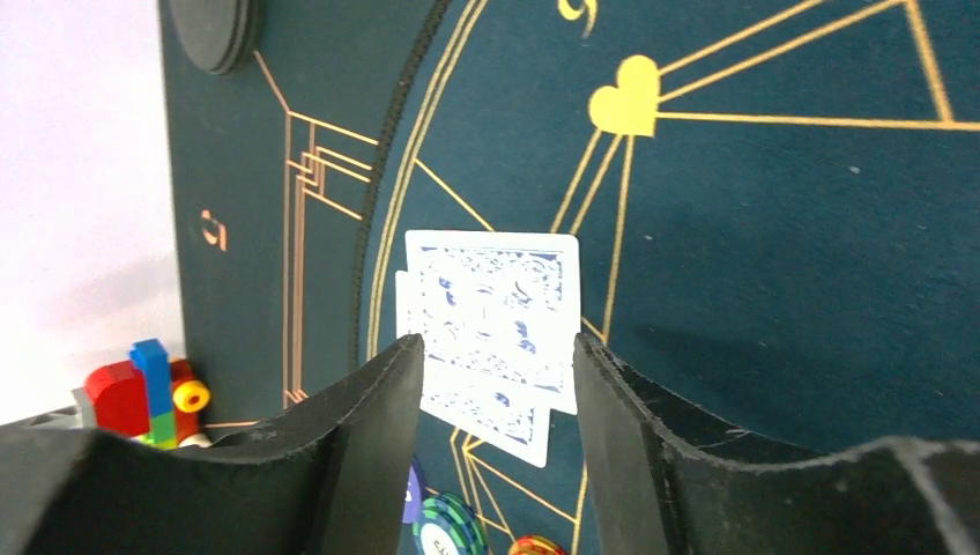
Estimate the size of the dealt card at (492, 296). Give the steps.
True size ≈ 6.0 cm
Edge pixels: (490, 382), (494, 232)
Size in the image = √((494 − 490)² + (382 − 232)²) = 150 px
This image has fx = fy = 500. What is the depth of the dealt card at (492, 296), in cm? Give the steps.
Distance from the camera = focal length × true size ÷ size in the image = 500 × 6.0 ÷ 150 = 20.0 cm
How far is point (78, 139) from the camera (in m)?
0.428
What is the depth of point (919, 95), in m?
0.104
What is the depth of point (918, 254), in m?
0.109
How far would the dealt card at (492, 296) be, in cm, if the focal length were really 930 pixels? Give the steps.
Distance from the camera = focal length × true size ÷ size in the image = 930 × 6.0 ÷ 150 = 37.2 cm
